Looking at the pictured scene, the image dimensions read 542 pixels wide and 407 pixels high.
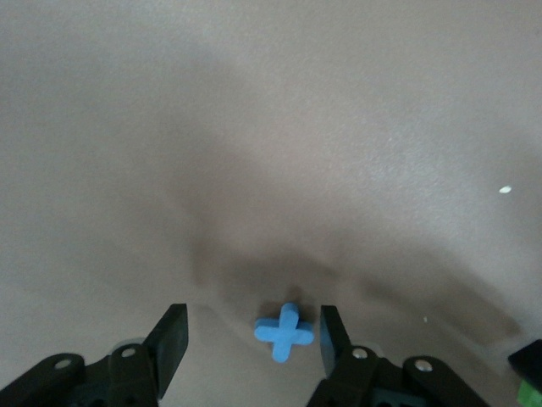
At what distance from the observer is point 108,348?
0.169 metres

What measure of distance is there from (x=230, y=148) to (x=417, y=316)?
0.418ft

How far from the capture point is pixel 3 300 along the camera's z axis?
0.161 metres

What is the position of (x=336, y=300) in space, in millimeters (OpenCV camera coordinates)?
(32, 47, 167)

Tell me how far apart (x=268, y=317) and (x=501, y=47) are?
0.164m

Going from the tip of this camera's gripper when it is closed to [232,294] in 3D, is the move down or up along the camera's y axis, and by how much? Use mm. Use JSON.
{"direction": "up", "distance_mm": 18}

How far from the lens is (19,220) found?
0.153 metres

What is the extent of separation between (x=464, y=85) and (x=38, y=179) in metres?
0.197

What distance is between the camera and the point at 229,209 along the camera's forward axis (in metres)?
0.154

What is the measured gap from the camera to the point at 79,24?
135mm

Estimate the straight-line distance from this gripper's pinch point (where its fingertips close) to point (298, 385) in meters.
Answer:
0.044

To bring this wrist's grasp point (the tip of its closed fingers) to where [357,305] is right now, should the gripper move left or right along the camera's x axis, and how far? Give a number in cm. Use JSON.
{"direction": "right", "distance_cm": 5.3}

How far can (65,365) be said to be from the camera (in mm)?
102

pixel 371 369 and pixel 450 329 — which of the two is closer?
pixel 371 369

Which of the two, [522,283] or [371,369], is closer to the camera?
[371,369]

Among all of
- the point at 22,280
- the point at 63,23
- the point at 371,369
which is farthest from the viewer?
the point at 22,280

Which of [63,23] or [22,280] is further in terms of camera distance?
[22,280]

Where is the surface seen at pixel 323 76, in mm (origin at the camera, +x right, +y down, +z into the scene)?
(22, -57, 142)

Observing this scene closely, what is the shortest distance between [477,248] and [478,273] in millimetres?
13

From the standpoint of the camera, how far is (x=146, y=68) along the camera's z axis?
0.140m

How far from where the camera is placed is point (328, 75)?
142 mm

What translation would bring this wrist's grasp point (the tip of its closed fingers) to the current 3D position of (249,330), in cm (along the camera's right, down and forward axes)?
(-0.2, 0.1, 0.5)

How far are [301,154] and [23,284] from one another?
0.150 meters

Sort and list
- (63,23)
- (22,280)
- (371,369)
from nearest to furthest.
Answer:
(371,369) → (63,23) → (22,280)

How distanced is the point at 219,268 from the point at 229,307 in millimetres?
22

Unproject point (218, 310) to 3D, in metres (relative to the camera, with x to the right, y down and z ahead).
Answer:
(-0.028, 0.052, 0.166)

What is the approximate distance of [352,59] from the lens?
0.462 feet
